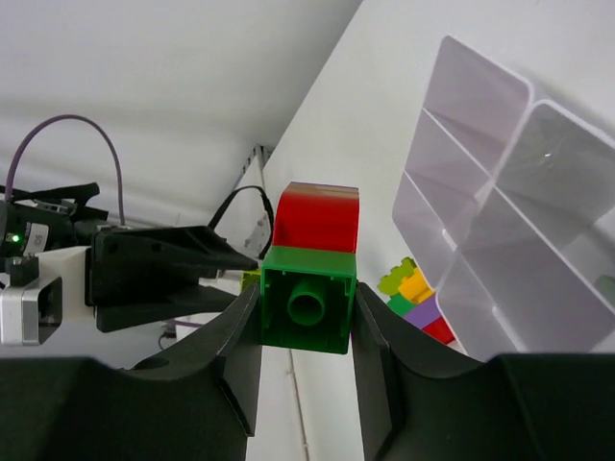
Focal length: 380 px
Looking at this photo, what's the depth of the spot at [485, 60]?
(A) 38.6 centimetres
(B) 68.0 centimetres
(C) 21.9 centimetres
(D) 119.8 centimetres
(C)
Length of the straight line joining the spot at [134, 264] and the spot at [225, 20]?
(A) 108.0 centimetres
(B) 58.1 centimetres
(B)
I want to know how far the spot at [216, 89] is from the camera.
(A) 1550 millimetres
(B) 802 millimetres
(B)
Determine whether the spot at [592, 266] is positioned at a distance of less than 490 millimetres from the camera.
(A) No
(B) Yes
(B)
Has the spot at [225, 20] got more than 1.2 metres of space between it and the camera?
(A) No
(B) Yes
(A)
